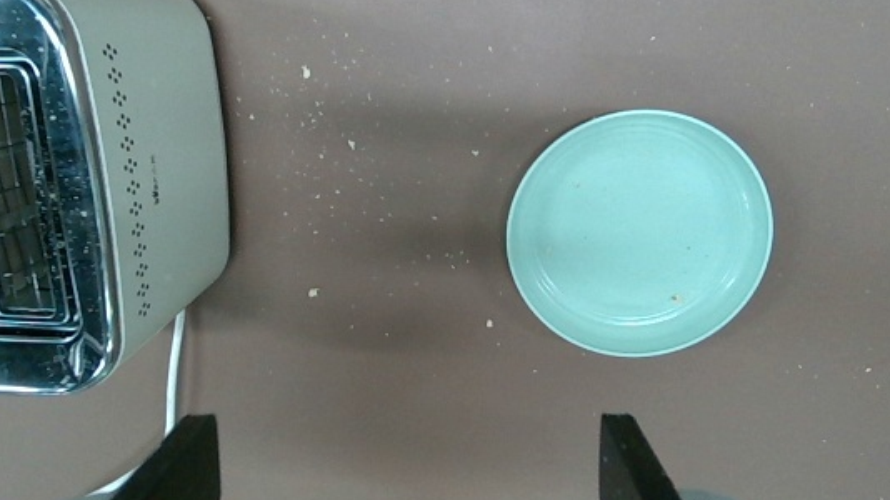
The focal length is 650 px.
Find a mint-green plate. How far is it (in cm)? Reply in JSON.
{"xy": [640, 232], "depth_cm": 50.7}
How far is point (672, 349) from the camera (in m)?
0.52
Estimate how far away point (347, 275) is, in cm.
54.3
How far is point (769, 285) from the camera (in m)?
0.51
